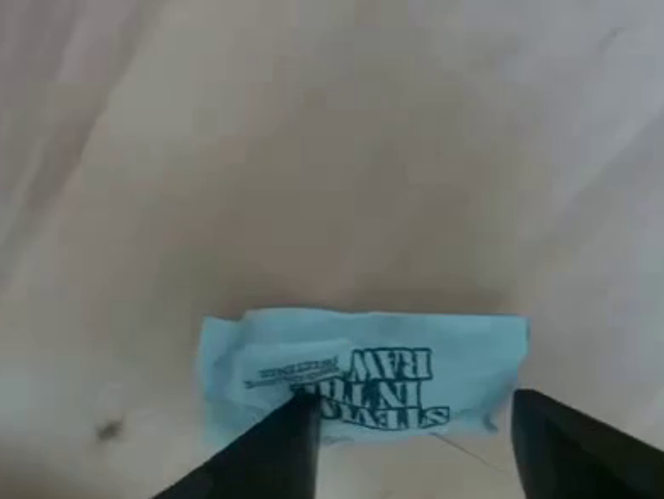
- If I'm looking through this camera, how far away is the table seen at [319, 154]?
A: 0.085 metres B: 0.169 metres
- A
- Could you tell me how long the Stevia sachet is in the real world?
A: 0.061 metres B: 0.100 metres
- A
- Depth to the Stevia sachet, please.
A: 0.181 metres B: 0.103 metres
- B
